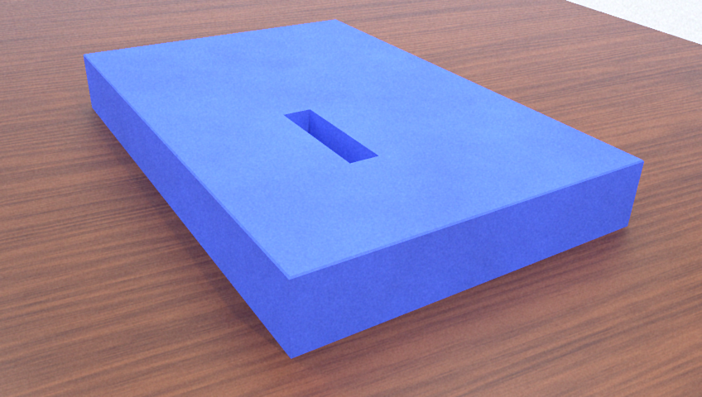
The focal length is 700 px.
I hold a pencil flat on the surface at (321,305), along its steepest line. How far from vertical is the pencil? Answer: 0 deg.
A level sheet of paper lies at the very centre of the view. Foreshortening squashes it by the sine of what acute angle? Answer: 29 deg.
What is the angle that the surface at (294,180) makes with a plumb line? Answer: 90 deg.
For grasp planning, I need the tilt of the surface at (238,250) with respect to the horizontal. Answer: 90 deg.
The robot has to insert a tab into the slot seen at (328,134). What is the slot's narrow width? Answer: 1 centimeter.
